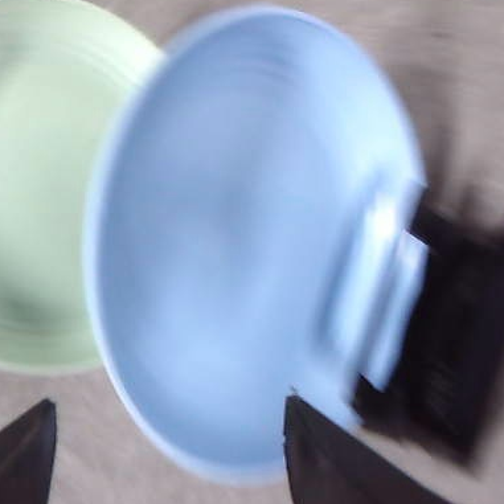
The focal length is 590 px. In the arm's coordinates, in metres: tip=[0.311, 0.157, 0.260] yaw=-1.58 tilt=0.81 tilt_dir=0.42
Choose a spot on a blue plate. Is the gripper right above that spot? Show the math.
Blue plate: pixel (254, 262)
Spot straight below the gripper: (336, 465)
Error right in the picture ≈ -0.018 m
Error up in the picture ≈ 0.089 m
Picture right, in the arm's axes = (cos(yaw), sin(yaw)) = (cos(-1.58), sin(-1.58)) = (-0.009, -1.000)
Picture up, in the arm's axes = (-sin(yaw), cos(yaw)) = (1.000, -0.009)
Move = error right · picture right + error up · picture up = -0.018 · (-0.009, -1.000) + 0.089 · (1.000, -0.009) = (0.089, 0.017) m
Target = tip + move = (0.311, 0.157) + (0.089, 0.017) = (0.400, 0.174) m
Length of the move = √(0.089² + 0.017²) = 0.091 m
Lined up (within 0.02 m)? 0.091 ≥ 0.02, so no
